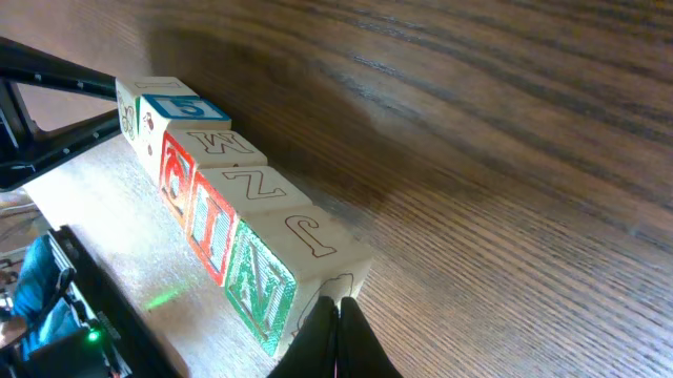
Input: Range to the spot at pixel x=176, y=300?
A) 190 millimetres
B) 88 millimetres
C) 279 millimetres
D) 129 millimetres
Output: C)
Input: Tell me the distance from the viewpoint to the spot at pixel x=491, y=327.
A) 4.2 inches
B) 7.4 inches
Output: A)
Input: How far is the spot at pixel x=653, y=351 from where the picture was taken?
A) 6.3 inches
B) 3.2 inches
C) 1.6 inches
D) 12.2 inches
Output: B)
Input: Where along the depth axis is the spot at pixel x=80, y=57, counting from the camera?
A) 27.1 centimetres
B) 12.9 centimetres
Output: A)
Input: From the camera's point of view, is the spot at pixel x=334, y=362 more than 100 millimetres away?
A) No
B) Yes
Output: A)
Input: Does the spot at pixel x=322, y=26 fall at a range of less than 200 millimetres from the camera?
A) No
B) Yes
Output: B)
